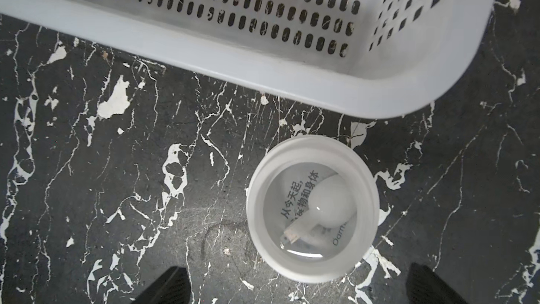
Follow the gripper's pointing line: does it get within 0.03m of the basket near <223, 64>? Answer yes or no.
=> No.
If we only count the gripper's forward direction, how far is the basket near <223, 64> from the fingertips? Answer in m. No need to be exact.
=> 0.04
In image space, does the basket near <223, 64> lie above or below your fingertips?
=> Above.
